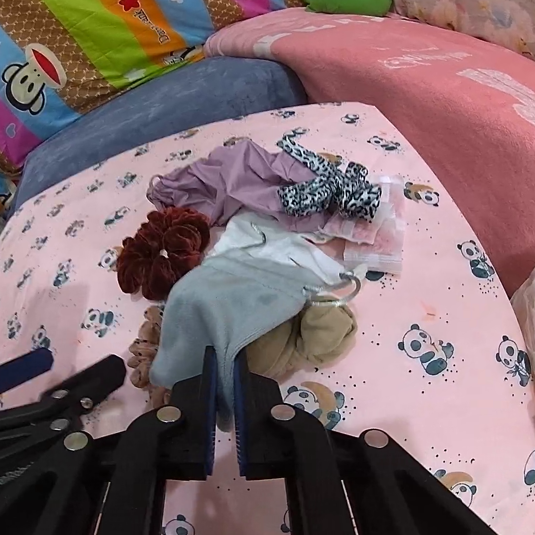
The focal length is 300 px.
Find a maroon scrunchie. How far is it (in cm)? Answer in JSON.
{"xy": [169, 244], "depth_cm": 22.2}
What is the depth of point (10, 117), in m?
0.589
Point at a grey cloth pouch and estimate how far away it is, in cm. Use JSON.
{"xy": [233, 298], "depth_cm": 13.5}
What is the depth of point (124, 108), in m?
0.646
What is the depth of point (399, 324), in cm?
15.9
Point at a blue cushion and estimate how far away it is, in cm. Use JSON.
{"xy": [219, 88], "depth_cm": 54.6}
